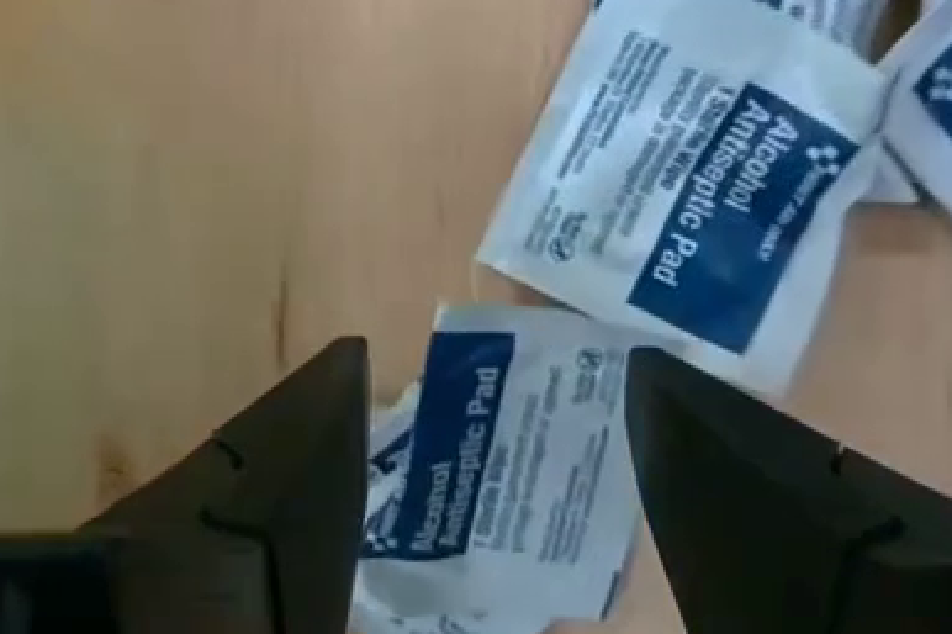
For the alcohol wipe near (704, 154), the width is 4.5 centimeters.
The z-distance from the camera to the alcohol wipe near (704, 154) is 11.5 centimeters.
